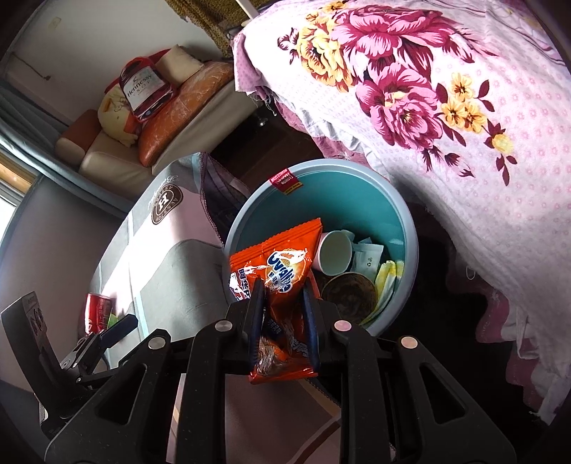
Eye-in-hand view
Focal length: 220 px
**What is the Euclidean distance between the teal waste bin at <405, 214> and the orange Ovaltine snack wrapper at <282, 271>?**
5.7 in

**Which of the pink paper cup at <334, 255> and the orange Ovaltine snack wrapper at <282, 271> is at the front, depth-wise?**
the orange Ovaltine snack wrapper

**dist the pink paper cup at <334, 255> to pixel <244, 188>?**
13.8 in

**Give me the depth of the teal waste bin at <405, 214>.**
7.4 in

**Compute the depth of pixel <366, 263> in camera coordinates.**
14.2 in

**Could you estimate how far pixel <244, 188> is from the camera?**
23.2 in

